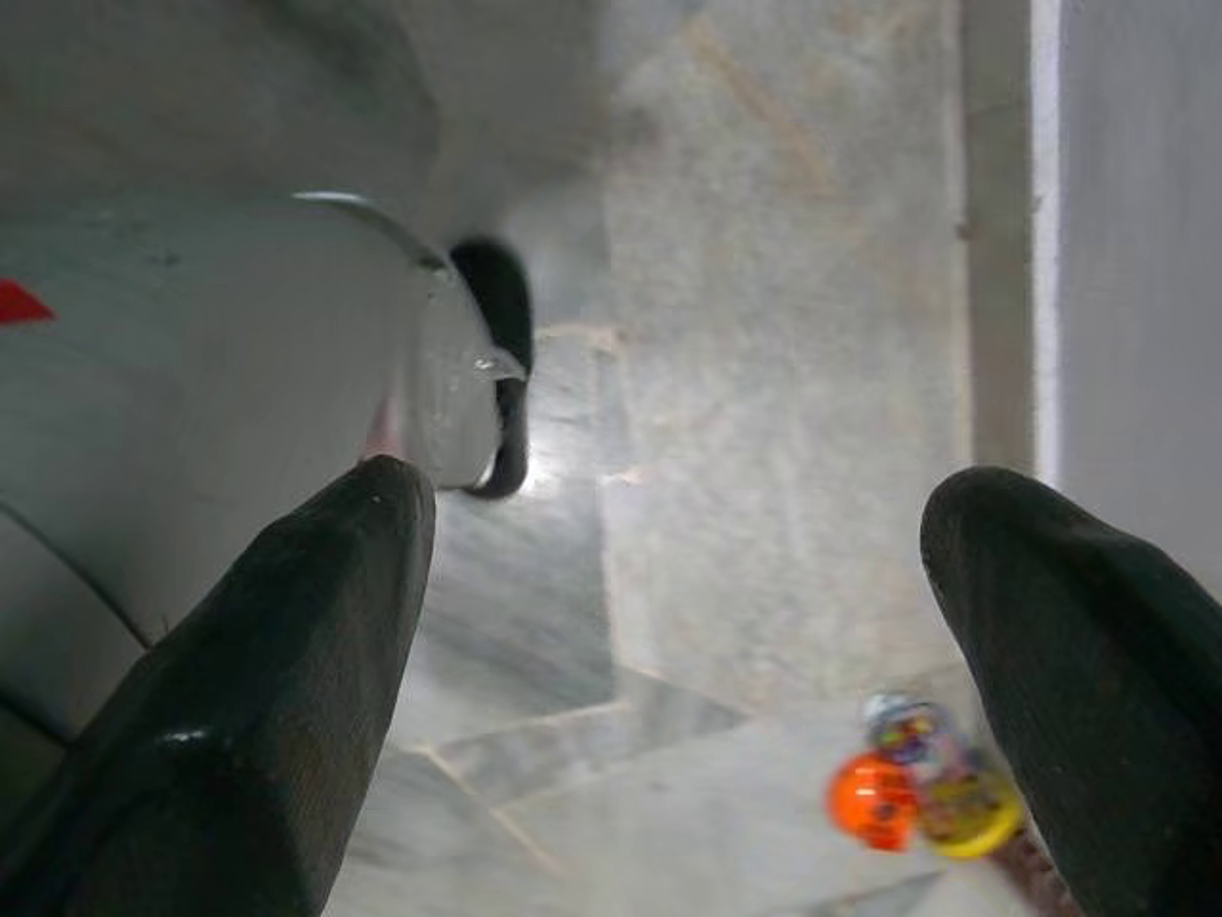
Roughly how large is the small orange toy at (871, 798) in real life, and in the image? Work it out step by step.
True size ≈ 8.0 cm
Edges: (833, 777), (913, 821)
Size in the image = √((913 - 833)² + (821 - 777)²) = 91 px
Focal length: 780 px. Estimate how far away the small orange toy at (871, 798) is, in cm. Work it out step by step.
Distance from the camera = focal length · true size / size in the image = 780 · 8.0 / 91 = 68.6 cm
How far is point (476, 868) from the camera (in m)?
0.69
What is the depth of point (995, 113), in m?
0.57
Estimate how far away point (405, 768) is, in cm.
65.8
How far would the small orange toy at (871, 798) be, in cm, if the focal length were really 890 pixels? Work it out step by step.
Distance from the camera = focal length · true size / size in the image = 890 · 8.0 / 91 = 78.2 cm
